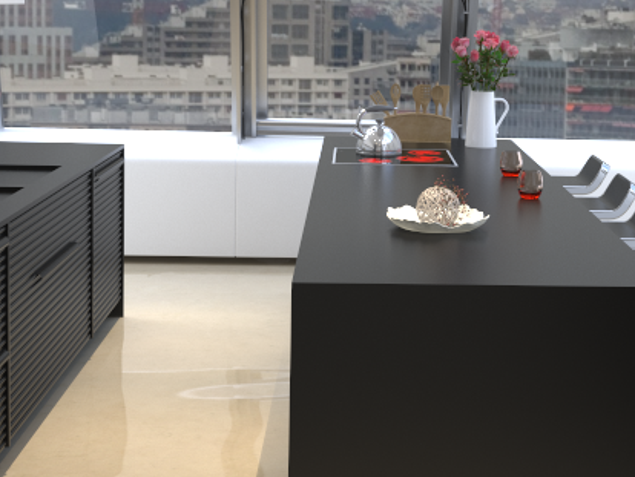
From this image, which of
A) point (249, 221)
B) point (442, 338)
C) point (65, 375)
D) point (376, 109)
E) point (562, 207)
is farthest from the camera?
point (249, 221)

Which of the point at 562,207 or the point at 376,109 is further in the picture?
the point at 376,109

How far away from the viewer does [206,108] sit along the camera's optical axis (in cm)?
848

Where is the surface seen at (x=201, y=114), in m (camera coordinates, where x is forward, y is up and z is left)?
(8.50, 0.77, 0.71)

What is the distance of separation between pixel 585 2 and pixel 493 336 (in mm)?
4954

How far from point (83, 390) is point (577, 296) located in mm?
2668

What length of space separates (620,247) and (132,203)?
449 centimetres

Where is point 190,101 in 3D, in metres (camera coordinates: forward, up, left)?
(8.47, 0.84, 0.77)

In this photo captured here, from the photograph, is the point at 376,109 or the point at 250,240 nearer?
the point at 376,109

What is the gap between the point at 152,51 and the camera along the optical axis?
27.3 ft

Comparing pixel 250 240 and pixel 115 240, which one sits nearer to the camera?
pixel 115 240

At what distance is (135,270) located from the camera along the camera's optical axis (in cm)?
800

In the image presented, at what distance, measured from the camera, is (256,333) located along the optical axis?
656cm

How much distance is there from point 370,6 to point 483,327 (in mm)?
4861

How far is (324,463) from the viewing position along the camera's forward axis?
3.64m

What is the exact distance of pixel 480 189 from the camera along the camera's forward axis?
5.33 metres

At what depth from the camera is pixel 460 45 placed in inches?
266

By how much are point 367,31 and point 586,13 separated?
52.9 inches

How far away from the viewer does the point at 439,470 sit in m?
3.64

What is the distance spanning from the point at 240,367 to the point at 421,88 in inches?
75.5

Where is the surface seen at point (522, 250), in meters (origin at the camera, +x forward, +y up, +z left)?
(4.04, -0.04, -0.61)

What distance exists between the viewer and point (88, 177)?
5916mm

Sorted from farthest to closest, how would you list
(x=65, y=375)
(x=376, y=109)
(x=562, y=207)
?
(x=376, y=109), (x=65, y=375), (x=562, y=207)
